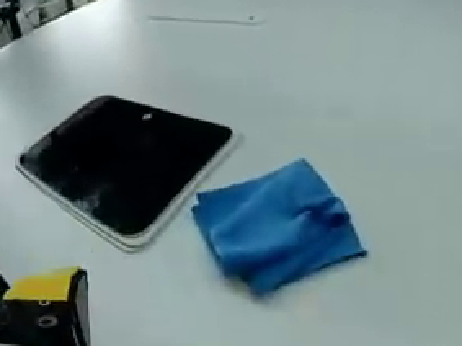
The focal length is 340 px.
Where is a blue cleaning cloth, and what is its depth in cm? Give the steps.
Position in the image: (278, 224)
Edge pixels: (211, 253), (339, 201)
Apparent size = √((339 - 211)² + (253 - 201)²) = 138 px
Real size ≈ 9.7 cm
Depth = focal length × real size / apparent size = 340 × 9.7 / 138 = 23.9 cm
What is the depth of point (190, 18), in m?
0.709
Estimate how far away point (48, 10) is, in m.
4.237
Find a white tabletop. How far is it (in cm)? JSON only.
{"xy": [412, 136], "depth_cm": 33.2}
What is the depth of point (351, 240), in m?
0.228
